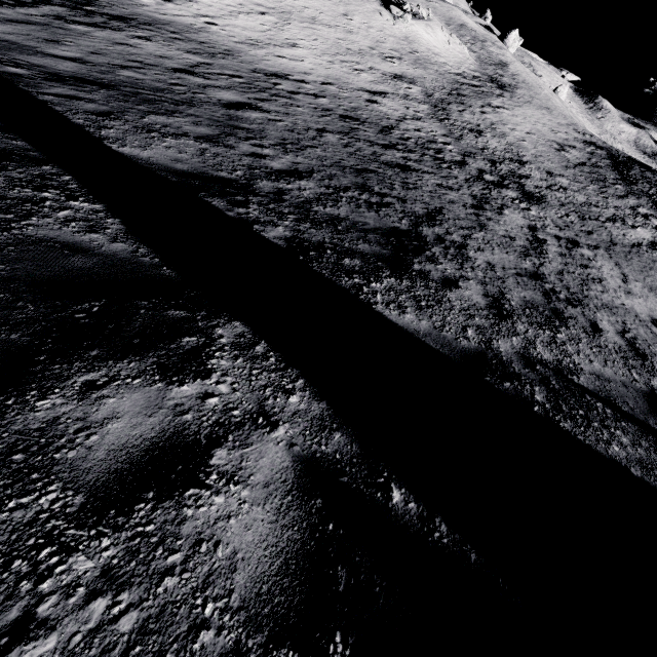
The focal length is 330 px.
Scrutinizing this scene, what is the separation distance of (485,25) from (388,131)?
69131mm

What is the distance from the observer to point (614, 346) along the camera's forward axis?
23.8 feet

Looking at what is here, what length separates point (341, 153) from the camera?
438 inches

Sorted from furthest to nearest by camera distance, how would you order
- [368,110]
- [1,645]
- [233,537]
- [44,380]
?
1. [368,110]
2. [44,380]
3. [233,537]
4. [1,645]

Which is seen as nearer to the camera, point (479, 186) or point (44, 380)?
point (44, 380)

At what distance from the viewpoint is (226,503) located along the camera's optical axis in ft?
6.15

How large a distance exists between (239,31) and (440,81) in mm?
16695

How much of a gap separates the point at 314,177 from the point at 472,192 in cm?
802

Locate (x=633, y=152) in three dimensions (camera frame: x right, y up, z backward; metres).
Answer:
(69.26, 39.93, -74.50)

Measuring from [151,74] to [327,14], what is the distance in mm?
22257

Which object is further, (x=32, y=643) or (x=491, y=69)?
(x=491, y=69)

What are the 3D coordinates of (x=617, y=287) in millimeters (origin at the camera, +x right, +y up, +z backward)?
(9766, 1370, -11102)

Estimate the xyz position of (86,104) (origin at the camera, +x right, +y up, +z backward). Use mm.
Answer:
(-5330, 4945, -7242)

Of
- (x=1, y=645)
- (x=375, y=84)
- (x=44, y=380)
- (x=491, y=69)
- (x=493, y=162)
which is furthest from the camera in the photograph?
(x=491, y=69)

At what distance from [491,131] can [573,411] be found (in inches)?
970

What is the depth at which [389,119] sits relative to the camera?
16.9 meters

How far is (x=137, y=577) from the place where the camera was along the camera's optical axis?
1.46m

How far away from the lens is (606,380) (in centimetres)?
586

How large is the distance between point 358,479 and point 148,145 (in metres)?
7.60

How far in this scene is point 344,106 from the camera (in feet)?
52.0

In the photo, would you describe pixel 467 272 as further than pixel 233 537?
Yes

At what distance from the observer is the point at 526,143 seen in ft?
76.9

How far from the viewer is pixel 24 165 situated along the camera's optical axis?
4.28 m
